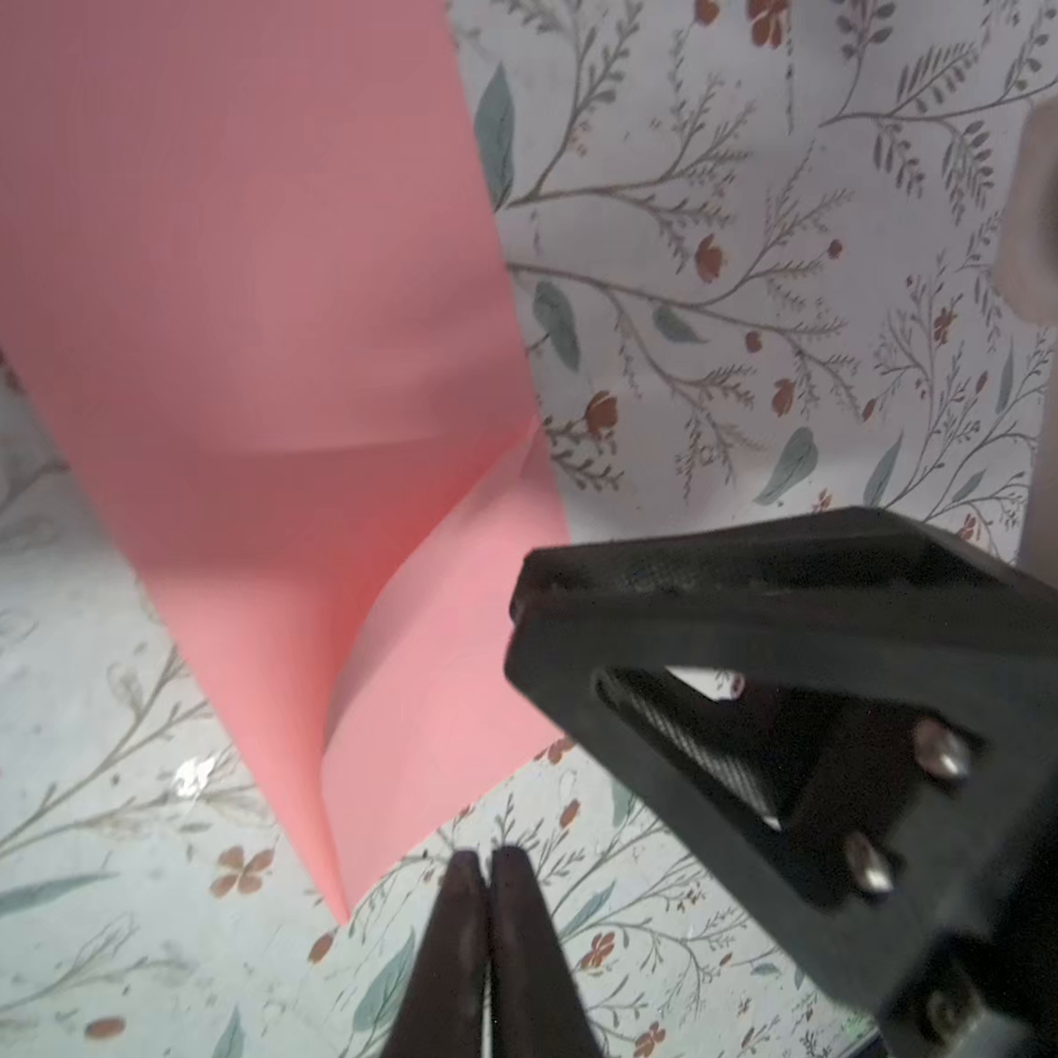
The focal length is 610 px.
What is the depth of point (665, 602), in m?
0.10
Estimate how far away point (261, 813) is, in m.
0.15
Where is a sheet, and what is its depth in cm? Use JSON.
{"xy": [259, 375], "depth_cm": 12.3}
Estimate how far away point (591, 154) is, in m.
0.15
